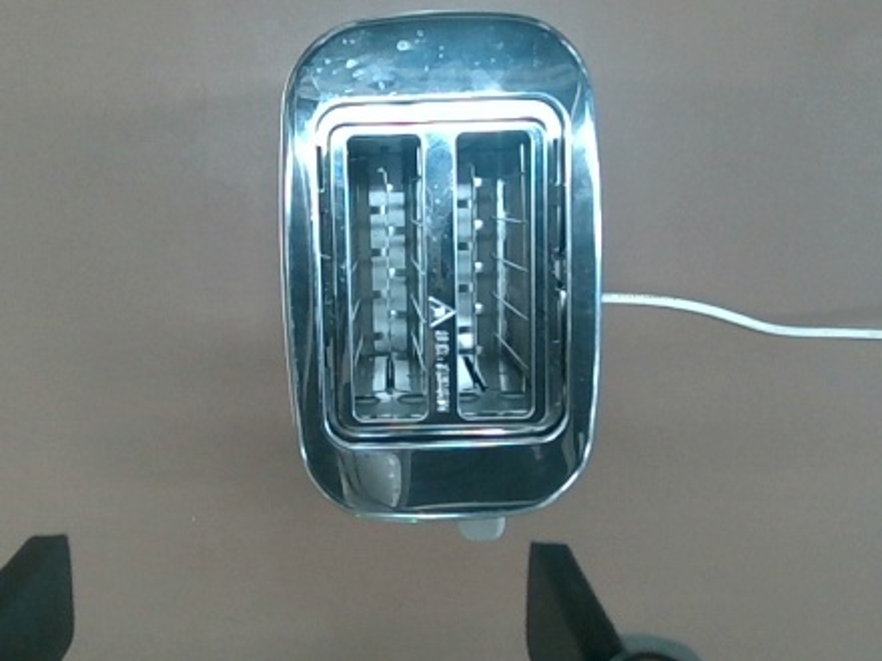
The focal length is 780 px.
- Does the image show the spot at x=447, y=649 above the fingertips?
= no
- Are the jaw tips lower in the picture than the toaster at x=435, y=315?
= yes
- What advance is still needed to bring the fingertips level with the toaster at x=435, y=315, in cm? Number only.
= 21.8
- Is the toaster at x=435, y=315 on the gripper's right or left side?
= right
